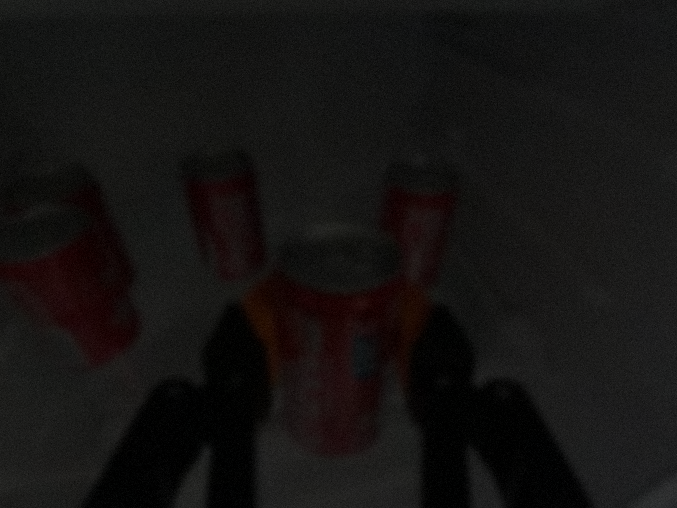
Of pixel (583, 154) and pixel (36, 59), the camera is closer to pixel (583, 154).
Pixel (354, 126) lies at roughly 0.426 m from the camera.
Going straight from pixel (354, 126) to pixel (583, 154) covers 0.264 m.
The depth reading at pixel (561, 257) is 0.242 m.
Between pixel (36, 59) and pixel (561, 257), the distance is 0.467 m.
